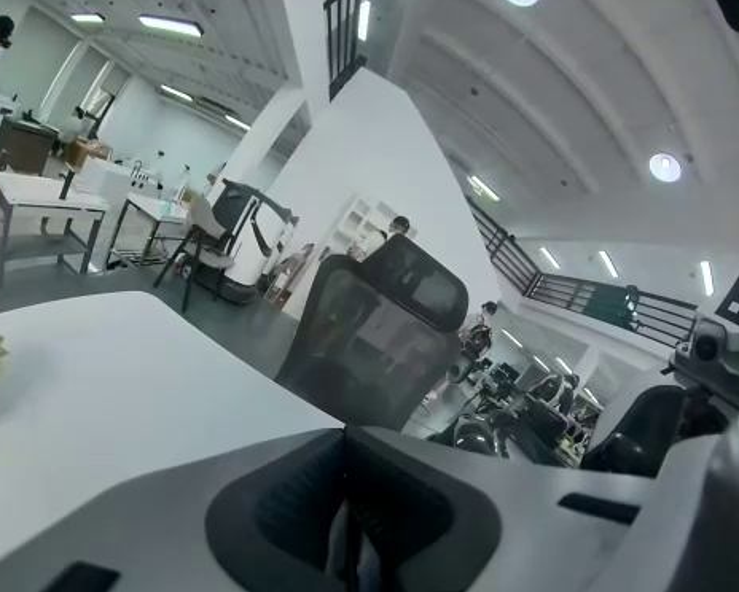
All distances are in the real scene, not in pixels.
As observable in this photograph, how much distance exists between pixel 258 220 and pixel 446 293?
1933mm

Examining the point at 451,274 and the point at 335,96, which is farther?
the point at 335,96

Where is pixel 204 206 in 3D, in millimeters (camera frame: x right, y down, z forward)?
(-1311, -750, 1627)

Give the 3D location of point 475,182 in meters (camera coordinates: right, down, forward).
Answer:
(3.521, -3.724, 7.368)

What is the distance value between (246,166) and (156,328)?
2659mm

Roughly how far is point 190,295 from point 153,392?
79.27 inches

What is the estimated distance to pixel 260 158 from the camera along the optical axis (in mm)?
2385

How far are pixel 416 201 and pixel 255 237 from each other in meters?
2.398

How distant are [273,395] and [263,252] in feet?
6.753

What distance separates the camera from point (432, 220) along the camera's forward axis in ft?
11.610

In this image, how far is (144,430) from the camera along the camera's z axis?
17.3 cm

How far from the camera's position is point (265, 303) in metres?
2.701

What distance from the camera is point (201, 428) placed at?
23.1cm

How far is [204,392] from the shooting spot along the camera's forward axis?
0.281 metres

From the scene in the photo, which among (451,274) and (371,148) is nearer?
(451,274)

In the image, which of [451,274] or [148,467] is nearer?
[148,467]

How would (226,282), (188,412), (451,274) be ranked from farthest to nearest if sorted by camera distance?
(226,282), (451,274), (188,412)

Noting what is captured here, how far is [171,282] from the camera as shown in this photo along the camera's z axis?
171.6cm

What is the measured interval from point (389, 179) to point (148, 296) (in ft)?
11.569

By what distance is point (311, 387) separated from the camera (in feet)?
2.082

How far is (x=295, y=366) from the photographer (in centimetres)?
61.6

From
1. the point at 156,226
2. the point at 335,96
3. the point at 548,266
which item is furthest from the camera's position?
the point at 548,266

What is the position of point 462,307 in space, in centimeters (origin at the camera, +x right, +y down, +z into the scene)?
(28.3, 3.5, 71.8)
